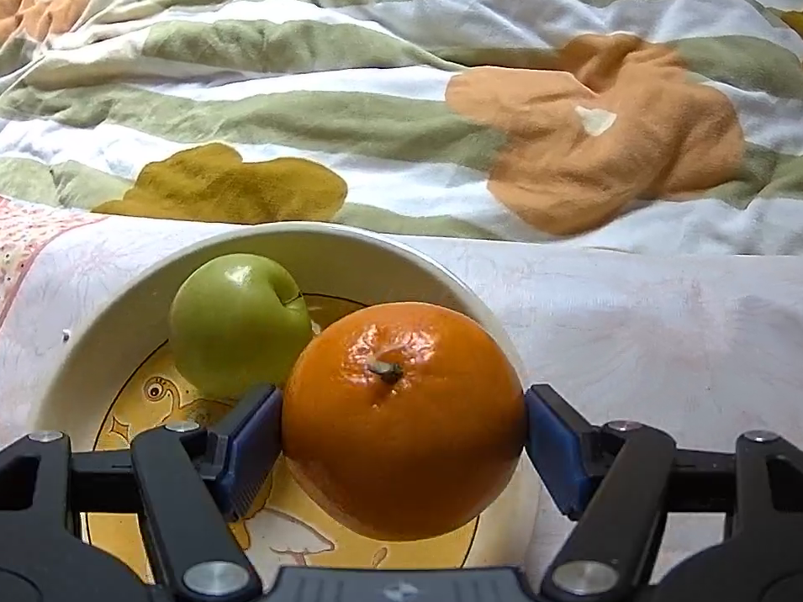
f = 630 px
Which side of centre would the apple appear on in a copy of this photo wrongly mirrored left-to-right twice, left or right?
Answer: left
With the origin at the large orange seen at (x=400, y=404) and x increasing to the right in the image, is the apple's x coordinate negative or positive?
Answer: negative
If you ran a tape measure from the lens to each object, which of the apple or the large orange seen at (x=400, y=404) would give the smaller reading?
Answer: the large orange
A robot ignoring depth compares the image sizes of the apple and the large orange seen at (x=400, y=404). Would it overestimate or underestimate the true size of the apple relative to the large orange seen at (x=400, y=404)?
Answer: underestimate
